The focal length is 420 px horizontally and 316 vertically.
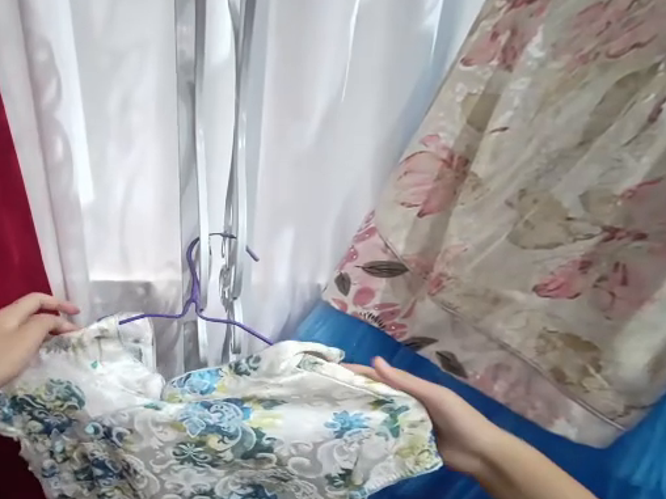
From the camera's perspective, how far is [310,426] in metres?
0.327

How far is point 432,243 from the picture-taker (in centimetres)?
57.1

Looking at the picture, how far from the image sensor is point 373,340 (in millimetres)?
584

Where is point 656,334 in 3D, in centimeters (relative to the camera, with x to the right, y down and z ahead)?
(21.6, 8.5, 36.2)

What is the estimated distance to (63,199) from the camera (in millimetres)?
536

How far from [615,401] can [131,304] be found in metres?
0.622

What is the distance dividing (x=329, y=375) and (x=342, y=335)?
0.828ft

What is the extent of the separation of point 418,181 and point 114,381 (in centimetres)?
46.9

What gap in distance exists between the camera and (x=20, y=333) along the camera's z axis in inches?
10.65

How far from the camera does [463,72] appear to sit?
0.584 meters

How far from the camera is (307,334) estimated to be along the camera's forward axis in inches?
23.88

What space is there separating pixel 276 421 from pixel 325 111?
533 millimetres

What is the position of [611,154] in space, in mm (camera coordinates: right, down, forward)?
(197, -87, 420)

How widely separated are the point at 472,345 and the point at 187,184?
357mm

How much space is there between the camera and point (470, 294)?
1.553ft

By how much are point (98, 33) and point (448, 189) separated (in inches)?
20.93

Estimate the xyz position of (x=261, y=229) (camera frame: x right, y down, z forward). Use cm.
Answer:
(-10.9, -4.1, 65.8)

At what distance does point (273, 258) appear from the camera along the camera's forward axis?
0.659m
